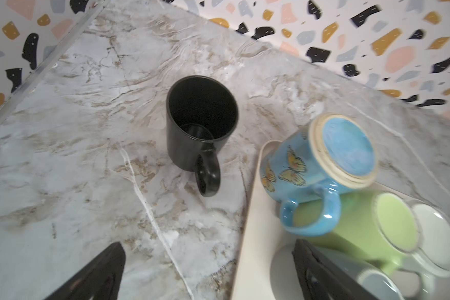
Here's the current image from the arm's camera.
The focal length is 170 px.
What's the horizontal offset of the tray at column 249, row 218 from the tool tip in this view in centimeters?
5.5cm to the right, roughly.
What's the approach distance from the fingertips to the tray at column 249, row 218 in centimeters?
Around 11.5cm forward.
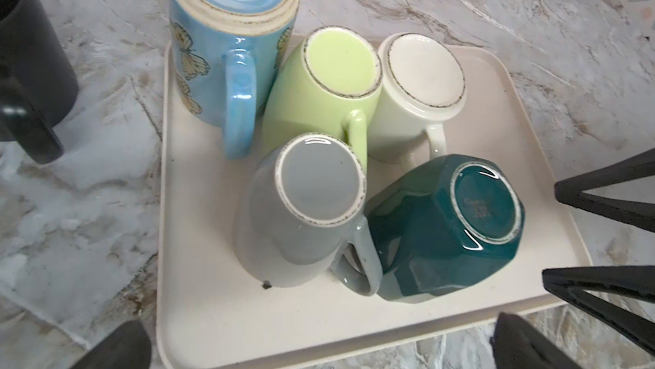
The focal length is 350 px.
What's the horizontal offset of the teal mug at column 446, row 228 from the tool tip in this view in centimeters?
6.8cm to the right, roughly.
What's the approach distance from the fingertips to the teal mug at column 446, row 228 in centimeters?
Around 8.9cm forward.
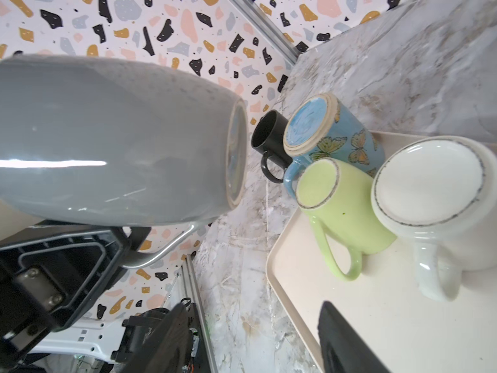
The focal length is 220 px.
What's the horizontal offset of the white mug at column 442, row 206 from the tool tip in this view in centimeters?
12.9cm to the right, roughly.
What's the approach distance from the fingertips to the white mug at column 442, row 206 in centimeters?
Around 6.6cm forward.
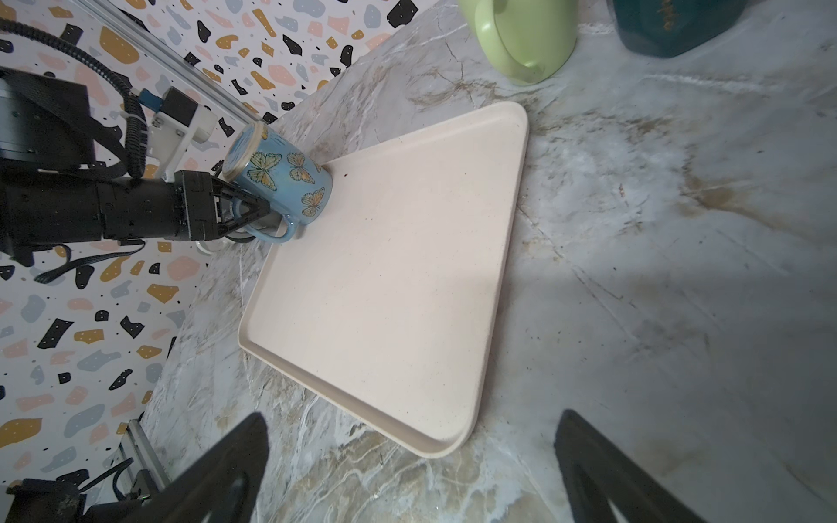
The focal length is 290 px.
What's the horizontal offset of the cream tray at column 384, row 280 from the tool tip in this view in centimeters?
2.9cm to the left, roughly.
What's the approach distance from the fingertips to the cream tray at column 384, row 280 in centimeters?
Around 18.4cm forward.
